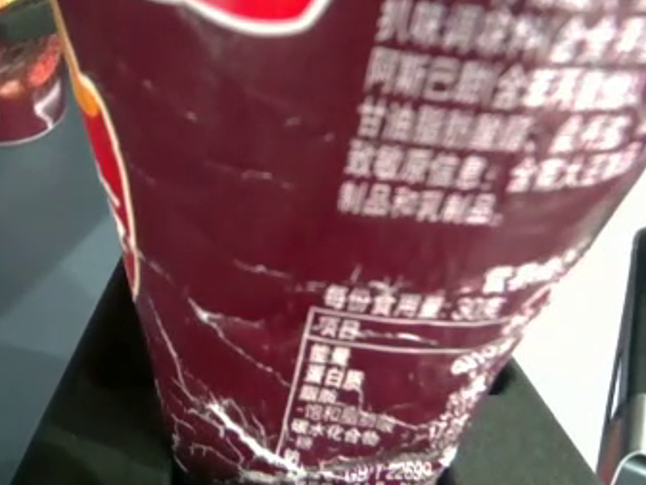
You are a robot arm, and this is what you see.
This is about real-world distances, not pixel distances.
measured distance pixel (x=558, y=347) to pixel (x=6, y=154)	39.0 centimetres
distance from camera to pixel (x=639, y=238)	54.0 centimetres
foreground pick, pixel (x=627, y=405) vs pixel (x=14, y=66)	pixel (x=14, y=66)
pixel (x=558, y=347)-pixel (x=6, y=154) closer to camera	pixel (x=6, y=154)
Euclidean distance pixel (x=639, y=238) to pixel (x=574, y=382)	14.7 centimetres
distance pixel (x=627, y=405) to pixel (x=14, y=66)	41.6 centimetres
